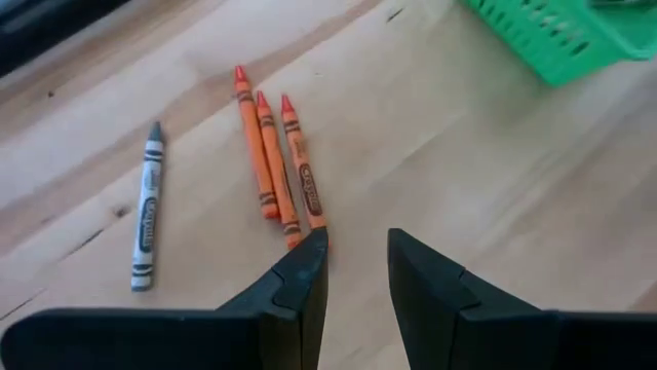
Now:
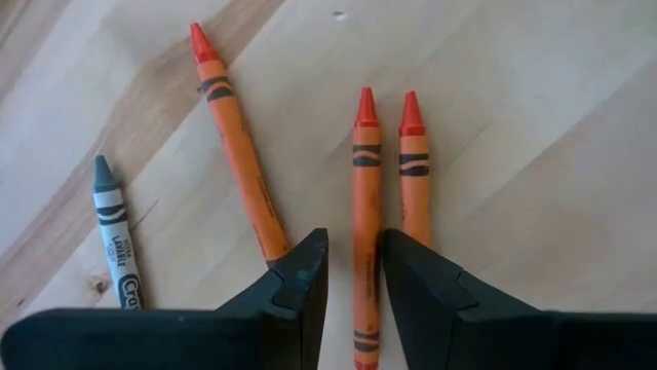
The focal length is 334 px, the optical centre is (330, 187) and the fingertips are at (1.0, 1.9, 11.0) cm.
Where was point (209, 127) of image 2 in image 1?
[236, 117]
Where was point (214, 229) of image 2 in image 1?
[221, 177]
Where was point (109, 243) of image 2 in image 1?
[147, 173]
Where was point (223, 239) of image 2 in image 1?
[225, 184]
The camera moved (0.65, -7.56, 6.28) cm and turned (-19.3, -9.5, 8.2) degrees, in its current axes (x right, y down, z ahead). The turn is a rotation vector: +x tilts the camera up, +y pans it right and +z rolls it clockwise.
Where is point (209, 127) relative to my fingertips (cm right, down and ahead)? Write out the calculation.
In image 1: (236, 117)
Lens distortion: small
Corrected for the turn = (236, 117) rotated by (19.3, 9.5, -8.2) degrees = (267, 3)
Disparity in y = 3 - 127 = -124 px
Pixels from centre = 3 - 187 = -184 px
Depth = (focal length * move down - pixels from centre * move ahead) / disparity = (334 * (-7.56) - (-184) * 6.28) / (-124) = (-2525.04 - (-1155.52)) / (-124) = -1369.52 / (-124) = 11.0 cm
Right of the camera = (x - centre x) * depth / focal length = (209 - 330) * 11.0 / 334 = -4.0 cm
Down from the camera = (y - centre y) * depth / focal length = (127 - 187) * 11.0 / 334 = -2.0 cm
From the fingertips = (right, down, depth) - fingertips = (-4.0, -2.0, 11.0) - (1.0, 1.9, 11.0) = (-5.0, -3.9, 0.0) cm
Between the fingers? no
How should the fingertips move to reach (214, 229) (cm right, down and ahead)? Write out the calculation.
In image 1: (221, 177)
Lens distortion: small
Corrected for the turn = (221, 177) rotated by (19.3, 9.5, -8.2) degrees = (267, 74)
Disparity in y = 74 - 229 = -155 px
Pixels from centre = 74 - 187 = -113 px
Depth = (focal length * move down - pixels from centre * move ahead) / disparity = (334 * (-7.56) - (-113) * 6.28) / (-155) = (-2525.04 - (-709.64)) / (-155) = -1815.4 / (-155) = 11.7 cm
Right of the camera = (x - centre x) * depth / focal length = (214 - 330) * 11.7 / 334 = -4.1 cm
Down from the camera = (y - centre y) * depth / focal length = (229 - 187) * 11.7 / 334 = 1.5 cm
From the fingertips = (right, down, depth) - fingertips = (-4.1, 1.5, 11.7) - (1.0, 1.9, 11.0) = (-5.1, -0.4, 0.7) cm
Between the fingers? no
